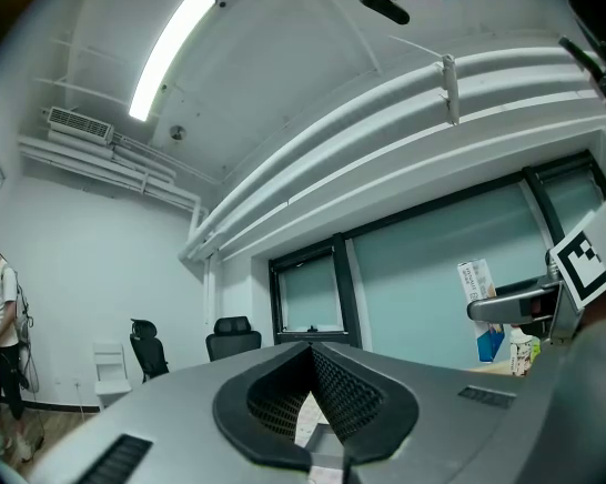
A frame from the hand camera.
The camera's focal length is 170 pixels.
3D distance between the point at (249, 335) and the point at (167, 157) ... 2.58 metres.
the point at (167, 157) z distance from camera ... 1.90 metres.
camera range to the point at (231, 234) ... 1.74 metres.
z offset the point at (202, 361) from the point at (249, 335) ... 0.40 metres.
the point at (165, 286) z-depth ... 1.92 metres.
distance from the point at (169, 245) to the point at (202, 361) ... 1.76 metres.
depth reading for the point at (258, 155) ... 2.16 metres.
